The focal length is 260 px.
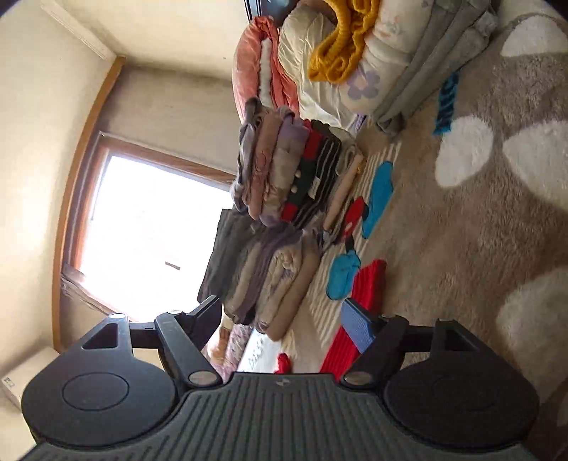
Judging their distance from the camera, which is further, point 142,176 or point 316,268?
point 142,176

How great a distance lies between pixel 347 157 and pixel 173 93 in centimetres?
200.6

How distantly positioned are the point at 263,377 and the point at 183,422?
0.074 ft

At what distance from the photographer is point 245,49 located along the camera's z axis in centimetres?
78.7

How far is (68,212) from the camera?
178.1 cm

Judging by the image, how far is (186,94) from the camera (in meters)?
1.829

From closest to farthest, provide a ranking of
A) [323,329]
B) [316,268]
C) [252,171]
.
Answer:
[323,329]
[252,171]
[316,268]

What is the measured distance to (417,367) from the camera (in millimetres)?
55

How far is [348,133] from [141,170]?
2047 mm

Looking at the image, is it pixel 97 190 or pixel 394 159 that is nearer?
pixel 394 159

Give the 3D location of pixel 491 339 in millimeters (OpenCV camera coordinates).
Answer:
(106, 50, 94)

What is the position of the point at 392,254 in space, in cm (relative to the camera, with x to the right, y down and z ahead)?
(10.8, 1.4, 24.0)

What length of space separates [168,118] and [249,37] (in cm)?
137.1

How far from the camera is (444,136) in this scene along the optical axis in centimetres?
19.5

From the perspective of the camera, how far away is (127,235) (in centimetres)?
203.1

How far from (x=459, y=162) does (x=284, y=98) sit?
0.791 metres

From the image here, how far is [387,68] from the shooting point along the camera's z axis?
0.227 metres

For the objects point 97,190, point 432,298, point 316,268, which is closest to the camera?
point 432,298

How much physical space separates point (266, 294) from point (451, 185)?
1.585 ft

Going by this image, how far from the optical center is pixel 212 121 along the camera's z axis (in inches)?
73.54

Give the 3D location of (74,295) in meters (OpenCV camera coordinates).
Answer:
(-1.953, 0.526, 1.904)

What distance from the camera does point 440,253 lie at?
0.542 feet

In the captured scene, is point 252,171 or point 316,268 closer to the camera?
point 252,171
